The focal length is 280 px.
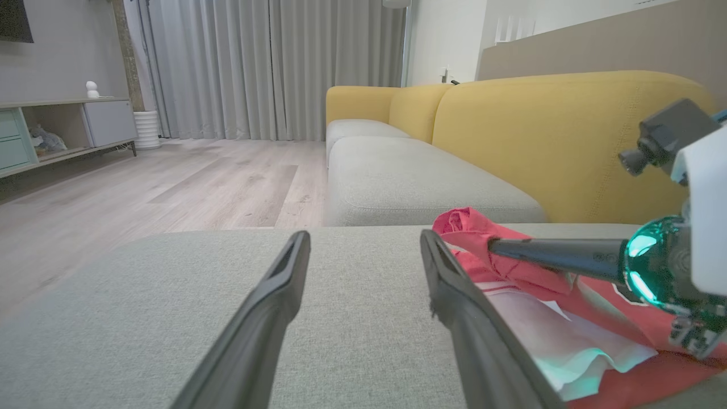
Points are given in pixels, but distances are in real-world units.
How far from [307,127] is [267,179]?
6.005ft

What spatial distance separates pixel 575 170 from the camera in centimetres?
68.8

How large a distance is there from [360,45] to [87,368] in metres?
3.724

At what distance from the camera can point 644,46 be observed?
77.0cm

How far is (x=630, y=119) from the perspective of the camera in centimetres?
58.0

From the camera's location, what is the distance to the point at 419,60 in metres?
2.770

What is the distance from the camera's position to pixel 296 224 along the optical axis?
130.2 cm

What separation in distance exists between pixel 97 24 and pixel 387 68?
2.855m

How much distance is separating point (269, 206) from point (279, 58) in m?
2.514

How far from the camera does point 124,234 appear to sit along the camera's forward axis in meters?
1.144

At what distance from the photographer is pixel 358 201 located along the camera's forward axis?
26.29 inches

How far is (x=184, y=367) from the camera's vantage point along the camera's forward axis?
8.01 inches

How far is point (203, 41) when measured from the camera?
3.024 metres

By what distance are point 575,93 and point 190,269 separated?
932 millimetres

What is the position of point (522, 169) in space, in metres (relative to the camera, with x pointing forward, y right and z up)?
(0.876, 0.506, 0.149)

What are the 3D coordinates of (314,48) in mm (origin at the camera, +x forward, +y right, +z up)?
(3201, -566, 1958)

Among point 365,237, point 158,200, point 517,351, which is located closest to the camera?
point 517,351

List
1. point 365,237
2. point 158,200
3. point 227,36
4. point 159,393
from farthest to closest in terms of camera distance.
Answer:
point 227,36 > point 158,200 > point 365,237 > point 159,393

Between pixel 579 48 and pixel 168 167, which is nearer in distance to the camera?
pixel 579 48

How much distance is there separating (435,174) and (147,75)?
149.19 inches

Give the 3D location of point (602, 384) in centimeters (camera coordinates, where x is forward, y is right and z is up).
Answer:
(18.4, 16.7, -11.8)

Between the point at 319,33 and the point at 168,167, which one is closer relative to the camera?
the point at 168,167

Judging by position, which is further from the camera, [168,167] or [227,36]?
[227,36]
